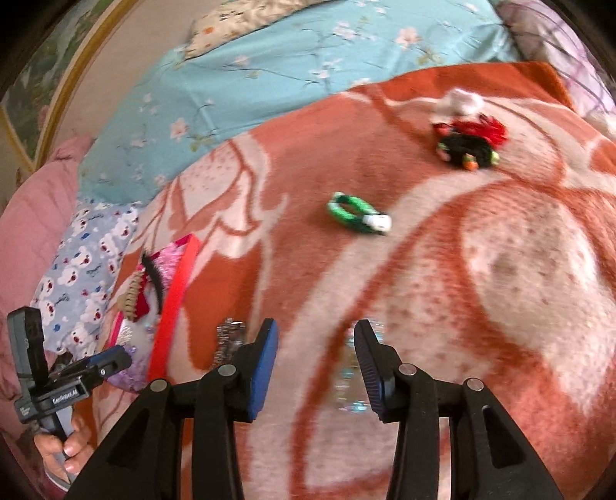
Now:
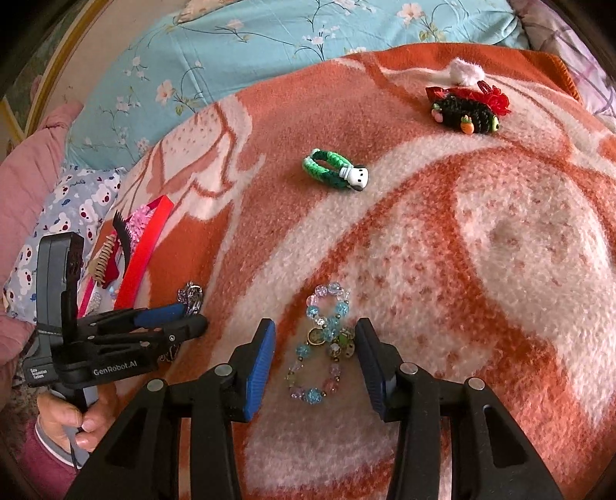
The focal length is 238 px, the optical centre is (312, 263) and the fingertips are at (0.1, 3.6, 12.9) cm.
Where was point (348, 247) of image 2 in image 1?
[377, 287]
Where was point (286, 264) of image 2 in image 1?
[325, 303]
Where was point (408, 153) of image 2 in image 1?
[420, 196]
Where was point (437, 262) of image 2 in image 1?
[449, 294]
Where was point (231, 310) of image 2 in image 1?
[279, 345]
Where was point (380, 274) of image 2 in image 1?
[404, 307]
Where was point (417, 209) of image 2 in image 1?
[432, 250]
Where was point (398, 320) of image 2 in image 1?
[420, 343]
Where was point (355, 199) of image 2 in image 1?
[380, 243]
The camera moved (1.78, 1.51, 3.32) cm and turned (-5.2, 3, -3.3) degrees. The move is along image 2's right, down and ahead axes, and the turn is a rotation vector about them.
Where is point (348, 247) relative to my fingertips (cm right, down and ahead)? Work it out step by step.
Match in image 1: (377, 287)
Lens distortion: small
With the camera's turn undone = (377, 287) rotated by (5.2, -3, 3.3) degrees = (363, 268)
Parallax in y = 268 - 247 = 21 px
Pixels from centre = 268 - 263 = 5 px
Depth = (focal length * move down - pixels from centre * move ahead) / parallax = (238 * 1.51 - 5 * 3.32) / 21 = (359.38 - 16.6) / 21 = 342.78 / 21 = 16.3 cm
Right of the camera = (x - centre x) * depth / focal length = (348 - 312) * 16.3 / 238 = 2.5 cm
Down from the camera = (y - centre y) * depth / focal length = (247 - 263) * 16.3 / 238 = -1.1 cm
Offset = (right, down, depth) - fingertips = (2.5, -1.1, 16.3) - (0.1, 3.6, 12.9) = (2.4, -4.7, 3.4) cm
Between the fingers? no
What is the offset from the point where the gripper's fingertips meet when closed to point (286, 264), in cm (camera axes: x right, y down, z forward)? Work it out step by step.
Match in image 1: (325, 303)
Lens distortion: small
With the camera's turn undone = (325, 303) rotated by (5.2, -3, 3.3) degrees = (311, 281)
Parallax in x = 311 - 286 = 25 px
Pixels from centre = 311 - 312 = -1 px
Depth = (focal length * move right - pixels from centre * move ahead) / parallax = (238 * 1.78 - (-1) * 3.32) / 25 = (423.64 - (-3.32)) / 25 = 426.96 / 25 = 17.1 cm
Right of the camera = (x - centre x) * depth / focal length = (286 - 312) * 17.1 / 238 = -1.9 cm
Down from the camera = (y - centre y) * depth / focal length = (264 - 263) * 17.1 / 238 = 0.1 cm
Offset = (right, down, depth) - fingertips = (-1.9, 0.1, 17.1) - (0.1, 3.6, 12.9) = (-2.0, -3.5, 4.2) cm
Between the fingers? no
